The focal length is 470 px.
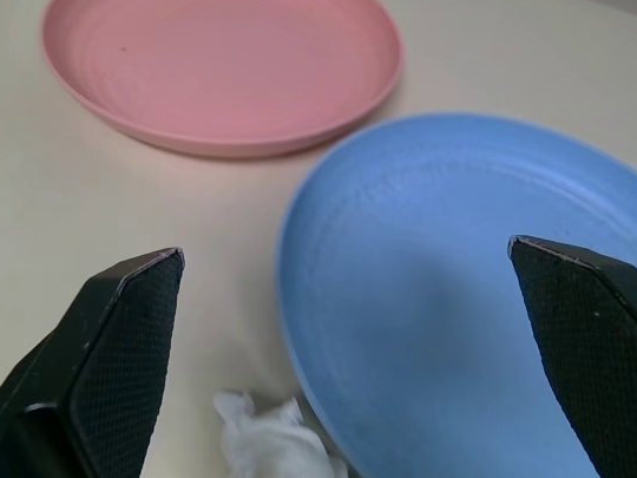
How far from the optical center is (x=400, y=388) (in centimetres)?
16.7

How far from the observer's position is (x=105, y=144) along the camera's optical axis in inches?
8.80

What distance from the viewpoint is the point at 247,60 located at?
0.277 m

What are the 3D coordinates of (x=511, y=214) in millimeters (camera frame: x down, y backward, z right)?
(-12, -230, 94)

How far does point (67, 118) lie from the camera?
231 mm

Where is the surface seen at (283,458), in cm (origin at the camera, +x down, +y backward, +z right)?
(6.2, -13.2, -1.0)

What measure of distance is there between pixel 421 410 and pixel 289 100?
173 millimetres

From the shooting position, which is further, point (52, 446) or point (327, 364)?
point (327, 364)

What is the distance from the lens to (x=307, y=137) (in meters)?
0.218

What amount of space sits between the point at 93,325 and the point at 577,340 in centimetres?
7.7

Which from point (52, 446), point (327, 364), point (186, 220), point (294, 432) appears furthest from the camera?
point (186, 220)

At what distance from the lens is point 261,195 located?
8.52 inches

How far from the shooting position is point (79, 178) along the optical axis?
209 millimetres

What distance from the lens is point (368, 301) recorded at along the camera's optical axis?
0.185m

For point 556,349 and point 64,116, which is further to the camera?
point 64,116

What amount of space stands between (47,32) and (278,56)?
12.8 centimetres

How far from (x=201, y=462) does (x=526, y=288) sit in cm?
11.0

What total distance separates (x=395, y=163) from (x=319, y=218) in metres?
0.057

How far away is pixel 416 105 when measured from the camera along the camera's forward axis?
0.916 feet

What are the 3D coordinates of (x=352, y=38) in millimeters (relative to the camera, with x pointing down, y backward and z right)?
(-130, -299, 22)

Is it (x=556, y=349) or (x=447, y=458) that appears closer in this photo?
(x=556, y=349)

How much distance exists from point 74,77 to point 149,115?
0.044 m

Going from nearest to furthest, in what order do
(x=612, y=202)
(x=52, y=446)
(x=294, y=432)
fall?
(x=52, y=446) → (x=294, y=432) → (x=612, y=202)
